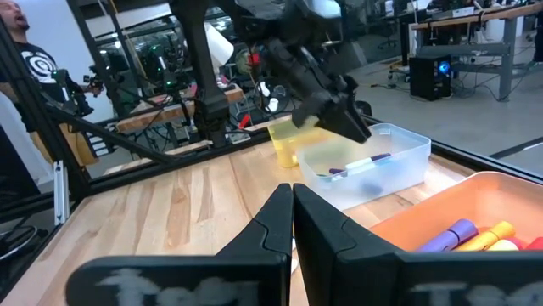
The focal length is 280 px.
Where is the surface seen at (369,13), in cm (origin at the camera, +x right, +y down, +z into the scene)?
(167.1, -233.9, 463.2)

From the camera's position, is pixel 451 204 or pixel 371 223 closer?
pixel 451 204

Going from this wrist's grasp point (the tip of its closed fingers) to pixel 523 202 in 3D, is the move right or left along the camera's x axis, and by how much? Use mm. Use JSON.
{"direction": "right", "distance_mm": 248}

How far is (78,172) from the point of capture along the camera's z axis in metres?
0.670

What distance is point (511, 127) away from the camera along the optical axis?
2207 millimetres

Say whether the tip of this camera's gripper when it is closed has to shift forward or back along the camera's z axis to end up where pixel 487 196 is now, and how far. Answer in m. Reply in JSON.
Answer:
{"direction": "forward", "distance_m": 0.196}

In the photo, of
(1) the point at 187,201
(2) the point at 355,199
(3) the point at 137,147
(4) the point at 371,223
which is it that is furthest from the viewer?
(3) the point at 137,147

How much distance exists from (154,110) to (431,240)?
68.54 inches

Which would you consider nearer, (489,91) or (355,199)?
(355,199)

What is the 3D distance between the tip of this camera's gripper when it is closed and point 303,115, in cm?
26.7

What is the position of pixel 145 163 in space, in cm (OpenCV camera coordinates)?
(-34.6, 3.3, 76.1)

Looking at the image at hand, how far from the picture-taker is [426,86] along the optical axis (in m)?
3.161

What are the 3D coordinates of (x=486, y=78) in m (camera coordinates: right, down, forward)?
(2.478, -0.837, 3.130)

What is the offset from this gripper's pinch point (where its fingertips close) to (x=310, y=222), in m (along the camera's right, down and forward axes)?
(0.001, 0.001, -0.031)

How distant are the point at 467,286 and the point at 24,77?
793 millimetres

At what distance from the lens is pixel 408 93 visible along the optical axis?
3.622 metres

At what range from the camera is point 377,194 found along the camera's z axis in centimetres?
41.2

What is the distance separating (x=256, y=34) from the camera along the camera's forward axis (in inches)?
16.51

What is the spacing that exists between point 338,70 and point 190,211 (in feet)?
1.164

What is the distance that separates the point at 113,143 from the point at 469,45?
3.489 metres

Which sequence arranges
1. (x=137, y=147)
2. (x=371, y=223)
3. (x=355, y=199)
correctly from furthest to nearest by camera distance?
(x=137, y=147) → (x=355, y=199) → (x=371, y=223)

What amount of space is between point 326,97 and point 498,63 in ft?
11.502

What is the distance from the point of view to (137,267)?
0.111 feet

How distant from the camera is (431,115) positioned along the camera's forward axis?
2.803m

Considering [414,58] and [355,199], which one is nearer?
[355,199]

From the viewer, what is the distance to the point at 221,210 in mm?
491

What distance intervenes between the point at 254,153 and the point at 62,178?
0.452 meters
